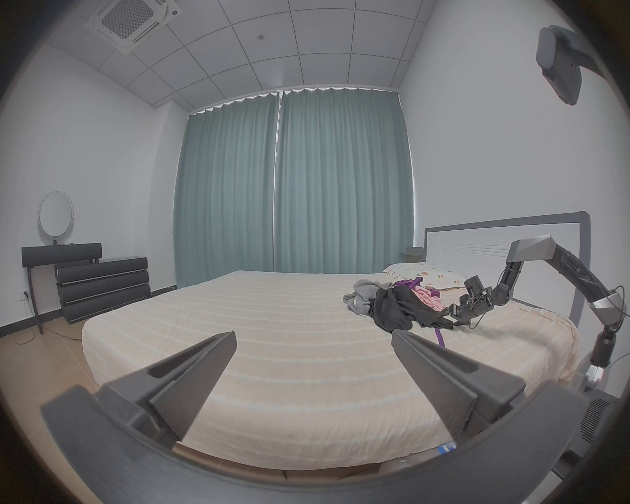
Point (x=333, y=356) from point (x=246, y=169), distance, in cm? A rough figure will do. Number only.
226
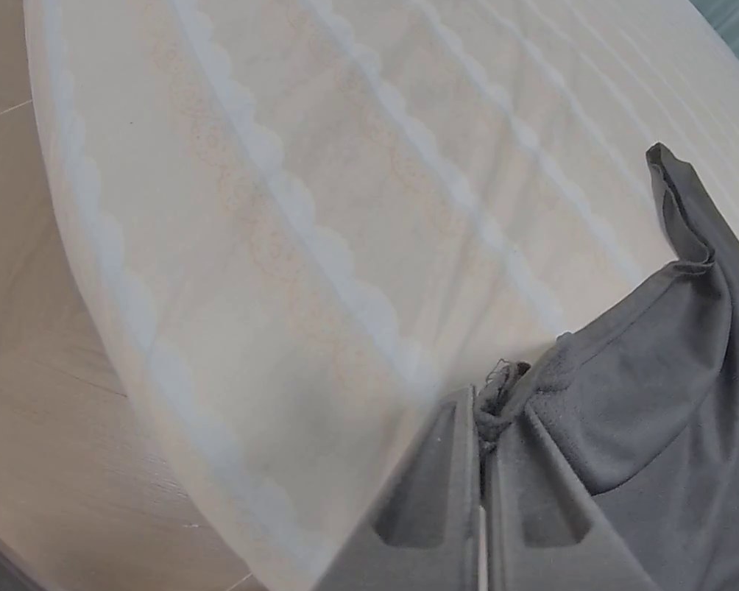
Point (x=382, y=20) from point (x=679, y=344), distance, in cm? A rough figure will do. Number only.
28
